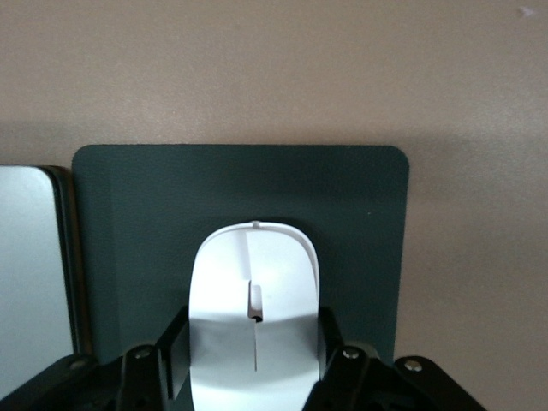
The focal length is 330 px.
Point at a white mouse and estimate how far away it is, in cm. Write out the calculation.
Pixel: (253, 303)
Edge pixels: (189, 316), (317, 316)
Size in pixels = 317 - 189 = 128 px
Actual size: about 5.6 cm
Distance = focal length * actual size / size in pixels = 330 * 5.6 / 128 = 14.4 cm
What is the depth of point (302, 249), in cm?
14.6
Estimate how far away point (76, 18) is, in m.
0.149
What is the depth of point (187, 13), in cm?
14.8
